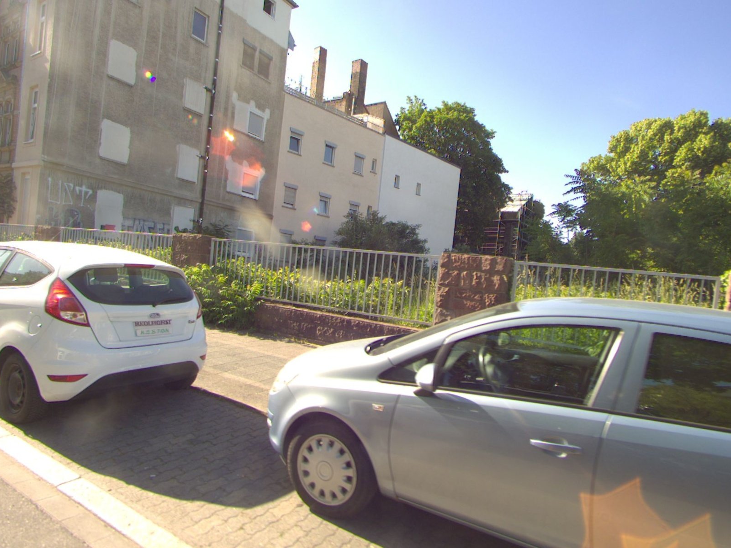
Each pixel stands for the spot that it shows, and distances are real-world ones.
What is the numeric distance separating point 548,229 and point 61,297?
19.6 metres

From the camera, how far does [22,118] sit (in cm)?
2043

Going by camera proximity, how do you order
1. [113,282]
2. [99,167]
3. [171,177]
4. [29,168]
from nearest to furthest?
[113,282], [29,168], [99,167], [171,177]

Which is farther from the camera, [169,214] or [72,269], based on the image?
[169,214]

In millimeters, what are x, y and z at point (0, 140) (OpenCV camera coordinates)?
(-18051, -6355, 22374)

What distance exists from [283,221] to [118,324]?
1089 inches

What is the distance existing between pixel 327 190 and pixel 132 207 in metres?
14.4

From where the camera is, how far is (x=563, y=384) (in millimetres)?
3420

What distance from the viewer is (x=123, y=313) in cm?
381

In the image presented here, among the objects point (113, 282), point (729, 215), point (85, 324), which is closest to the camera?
point (85, 324)

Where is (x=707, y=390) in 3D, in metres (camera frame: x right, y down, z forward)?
(1.54, 0.51, 2.03)

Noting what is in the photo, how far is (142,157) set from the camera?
22.6 m

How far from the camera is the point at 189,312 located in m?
4.37

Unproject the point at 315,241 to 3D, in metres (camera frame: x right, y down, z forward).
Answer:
(-3.68, -2.29, 33.11)

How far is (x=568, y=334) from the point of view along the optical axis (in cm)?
229

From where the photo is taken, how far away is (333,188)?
33915 mm

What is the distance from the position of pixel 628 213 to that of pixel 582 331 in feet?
56.0

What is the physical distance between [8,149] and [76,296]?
2410cm

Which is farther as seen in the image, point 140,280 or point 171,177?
point 171,177

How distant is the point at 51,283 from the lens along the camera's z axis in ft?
12.3

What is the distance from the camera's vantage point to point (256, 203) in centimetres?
2903

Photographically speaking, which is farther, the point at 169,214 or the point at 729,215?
the point at 169,214

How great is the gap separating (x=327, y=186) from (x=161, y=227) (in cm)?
1318
